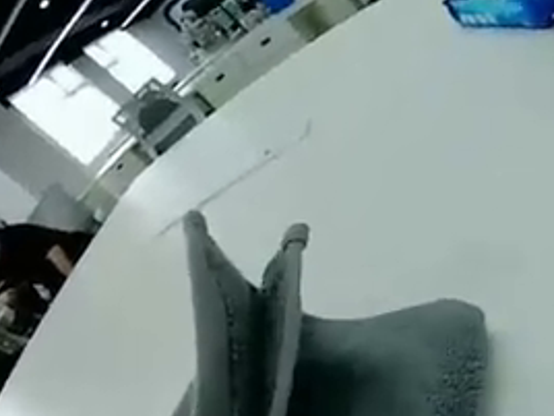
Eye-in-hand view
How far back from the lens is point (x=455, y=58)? ~15.6 inches.
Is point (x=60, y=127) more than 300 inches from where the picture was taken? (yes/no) No.
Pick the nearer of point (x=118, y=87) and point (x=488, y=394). Point (x=488, y=394).
